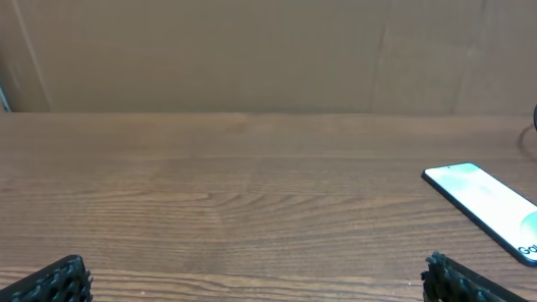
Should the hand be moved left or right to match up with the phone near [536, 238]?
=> Right, as far as I can tell.
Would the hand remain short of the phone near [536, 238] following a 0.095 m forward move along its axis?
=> Yes.
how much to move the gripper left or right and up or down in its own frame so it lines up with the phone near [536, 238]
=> The gripper should go 0.280 m to the right and 0.137 m down.
